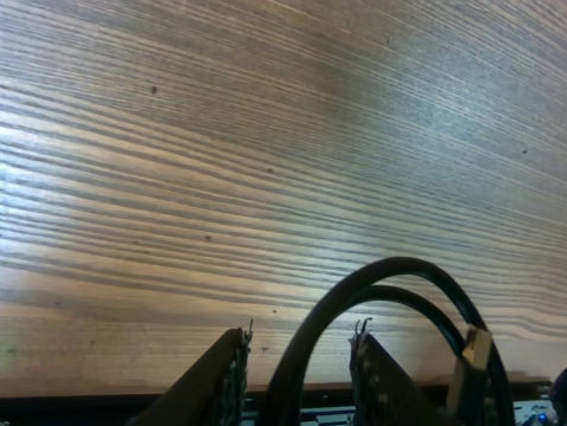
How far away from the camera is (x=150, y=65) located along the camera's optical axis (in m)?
0.189

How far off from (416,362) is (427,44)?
316 millimetres

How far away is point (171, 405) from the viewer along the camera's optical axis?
0.196 feet

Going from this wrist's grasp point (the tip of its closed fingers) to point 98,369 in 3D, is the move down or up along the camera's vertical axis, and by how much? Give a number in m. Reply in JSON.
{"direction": "down", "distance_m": 0.084}

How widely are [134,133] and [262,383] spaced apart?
25.3 cm

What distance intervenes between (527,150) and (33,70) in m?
0.309

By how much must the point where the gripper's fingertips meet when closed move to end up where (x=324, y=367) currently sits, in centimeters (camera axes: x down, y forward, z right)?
(11.1, 26.3, 3.4)

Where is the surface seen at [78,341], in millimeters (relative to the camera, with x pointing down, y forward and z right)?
(90, 274, -143)

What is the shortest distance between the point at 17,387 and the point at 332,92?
301mm

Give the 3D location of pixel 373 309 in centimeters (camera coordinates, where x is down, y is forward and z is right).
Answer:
(8.4, 33.0, 7.9)

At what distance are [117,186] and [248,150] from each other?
0.076 m

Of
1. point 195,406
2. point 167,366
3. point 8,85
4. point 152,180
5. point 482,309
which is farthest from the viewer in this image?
point 482,309

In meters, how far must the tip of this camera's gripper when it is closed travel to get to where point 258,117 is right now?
0.150

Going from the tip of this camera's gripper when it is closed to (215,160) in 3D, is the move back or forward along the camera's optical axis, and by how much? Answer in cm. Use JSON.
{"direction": "forward", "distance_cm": 12.8}

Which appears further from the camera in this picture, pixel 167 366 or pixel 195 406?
pixel 167 366

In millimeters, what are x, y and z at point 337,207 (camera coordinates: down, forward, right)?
(-4, 261, 37)

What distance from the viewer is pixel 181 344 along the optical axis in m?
0.299

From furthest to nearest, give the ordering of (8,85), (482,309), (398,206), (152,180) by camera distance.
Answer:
1. (482,309)
2. (398,206)
3. (152,180)
4. (8,85)

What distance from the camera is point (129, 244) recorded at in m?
0.240

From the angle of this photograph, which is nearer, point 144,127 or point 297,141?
point 144,127

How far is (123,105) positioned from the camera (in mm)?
197

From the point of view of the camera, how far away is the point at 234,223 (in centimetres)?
24.9

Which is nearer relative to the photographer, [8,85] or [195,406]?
[195,406]

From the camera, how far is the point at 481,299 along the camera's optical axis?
36.0cm

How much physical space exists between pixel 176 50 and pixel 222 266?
0.140 metres

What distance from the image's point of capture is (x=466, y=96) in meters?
0.236

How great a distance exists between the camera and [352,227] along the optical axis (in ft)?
0.899
